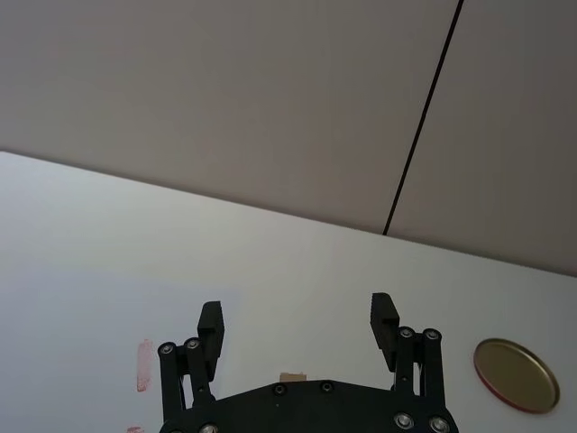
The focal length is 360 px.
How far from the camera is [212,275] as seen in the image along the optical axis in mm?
380

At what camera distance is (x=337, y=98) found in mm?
412

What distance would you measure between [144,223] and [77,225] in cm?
7.5

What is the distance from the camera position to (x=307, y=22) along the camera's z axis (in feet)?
1.245

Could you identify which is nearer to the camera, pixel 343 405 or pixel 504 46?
pixel 343 405

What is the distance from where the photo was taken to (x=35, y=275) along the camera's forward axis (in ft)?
1.150

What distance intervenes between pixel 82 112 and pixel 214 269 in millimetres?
299

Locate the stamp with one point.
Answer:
(292,375)

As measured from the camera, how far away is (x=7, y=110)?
0.500 metres

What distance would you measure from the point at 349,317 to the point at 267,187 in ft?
0.693

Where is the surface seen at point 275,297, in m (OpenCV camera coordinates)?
(-0.015, 0.084, 0.367)

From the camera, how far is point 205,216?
0.455 meters

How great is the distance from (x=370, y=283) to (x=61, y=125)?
0.470 m

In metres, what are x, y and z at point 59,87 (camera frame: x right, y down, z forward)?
(-0.309, -0.173, 0.468)

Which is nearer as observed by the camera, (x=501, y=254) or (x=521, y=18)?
(x=521, y=18)

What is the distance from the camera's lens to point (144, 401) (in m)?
0.276

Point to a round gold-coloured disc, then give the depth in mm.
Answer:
(516, 389), 319 mm

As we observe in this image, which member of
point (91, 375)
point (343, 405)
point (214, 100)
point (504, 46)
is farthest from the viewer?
point (214, 100)

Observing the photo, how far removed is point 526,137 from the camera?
395mm
